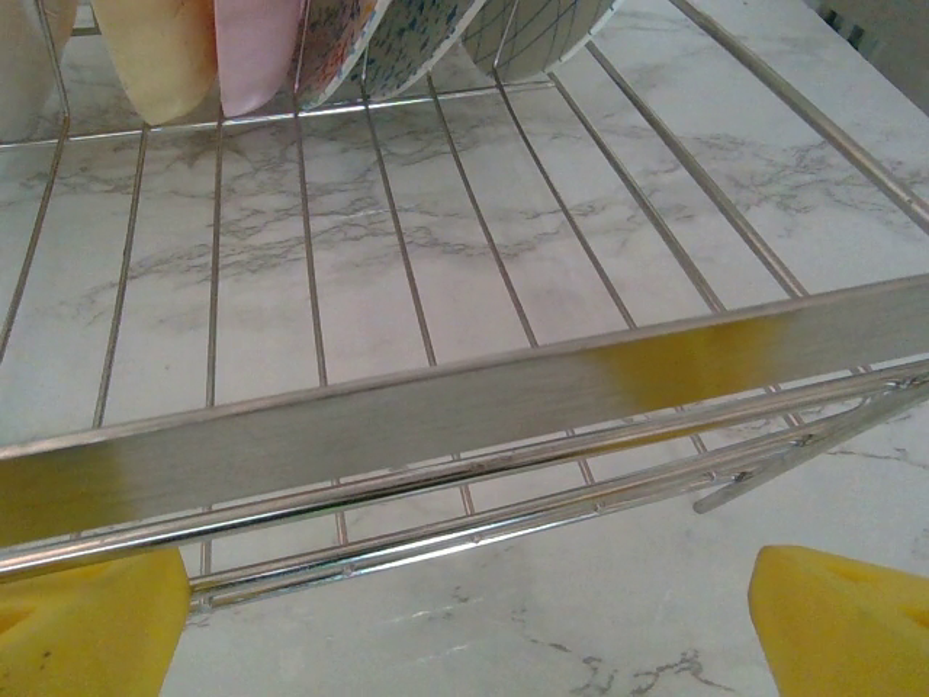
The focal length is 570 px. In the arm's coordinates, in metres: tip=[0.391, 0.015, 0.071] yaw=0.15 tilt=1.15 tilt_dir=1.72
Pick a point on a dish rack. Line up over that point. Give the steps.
Dish rack: pixel (201, 475)
Going straight down, the gripper lands at: (468, 659)
Gap right in the picture: about -0.031 m
Gap up in the picture: about -0.001 m
Picture right, in the arm's axes = (cos(yaw), sin(yaw)) = (cos(0.15), sin(0.15)) = (0.989, 0.149)
Picture up, in the arm's axes = (-sin(yaw), cos(yaw)) = (-0.149, 0.989)
Move = gap right * picture right + gap up * picture up = -0.031 * (0.989, 0.149) + (-0.001) * (-0.149, 0.989) = (-0.031, -0.006) m
Target = tip + move = (0.391, 0.015) + (-0.031, -0.006) = (0.360, 0.009) m
Distance to move = sqrt((-0.031)^2 + (-0.006)^2) = 0.032 m
Lined up to begin with (within 0.02 m)? 0.032 >= 0.02, so no
